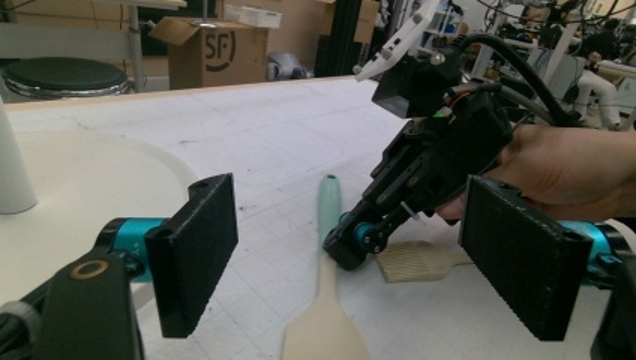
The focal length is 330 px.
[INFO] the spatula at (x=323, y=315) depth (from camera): 0.177m
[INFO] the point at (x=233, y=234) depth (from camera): 0.099m
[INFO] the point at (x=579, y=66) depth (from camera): 2.816m
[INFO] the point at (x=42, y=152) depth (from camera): 0.239m
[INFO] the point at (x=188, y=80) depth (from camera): 1.744m
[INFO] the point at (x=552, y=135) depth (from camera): 0.199m
